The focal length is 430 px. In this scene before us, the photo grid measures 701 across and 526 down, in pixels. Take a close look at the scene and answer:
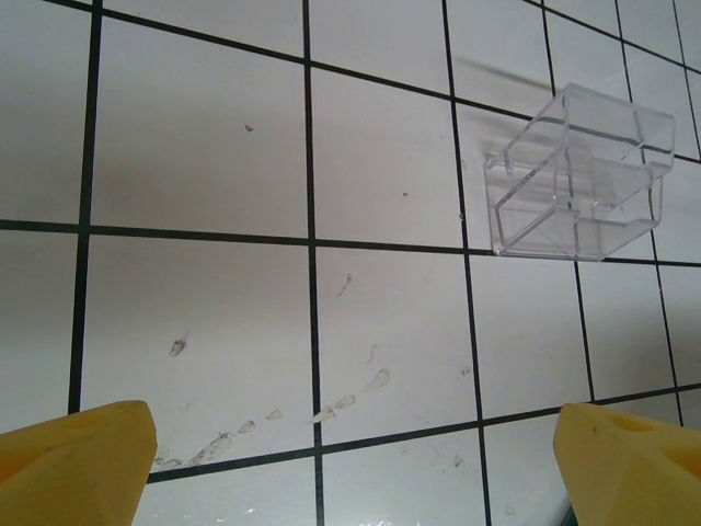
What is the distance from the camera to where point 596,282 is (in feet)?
1.023

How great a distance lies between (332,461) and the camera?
205mm

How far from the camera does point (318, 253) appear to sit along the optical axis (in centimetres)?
22.0

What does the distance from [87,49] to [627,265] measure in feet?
1.219

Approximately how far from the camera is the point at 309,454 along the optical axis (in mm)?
201

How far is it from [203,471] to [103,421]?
0.386 feet

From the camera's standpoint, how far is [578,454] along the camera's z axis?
3.32 inches

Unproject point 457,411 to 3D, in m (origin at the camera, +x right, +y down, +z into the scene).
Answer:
(0.061, 0.081, 0.241)

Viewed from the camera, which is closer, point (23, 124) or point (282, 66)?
point (23, 124)

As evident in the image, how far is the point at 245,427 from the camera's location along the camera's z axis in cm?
19.1

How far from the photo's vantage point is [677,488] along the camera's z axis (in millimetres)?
60

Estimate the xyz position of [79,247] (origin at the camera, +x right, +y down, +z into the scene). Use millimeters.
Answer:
(-109, -7, 174)

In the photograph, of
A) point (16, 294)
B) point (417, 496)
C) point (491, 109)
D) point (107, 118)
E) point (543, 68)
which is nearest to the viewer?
point (16, 294)

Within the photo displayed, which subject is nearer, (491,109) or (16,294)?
(16,294)

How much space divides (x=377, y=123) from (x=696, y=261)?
0.325 metres

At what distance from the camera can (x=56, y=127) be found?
177mm

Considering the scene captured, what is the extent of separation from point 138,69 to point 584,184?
0.862ft
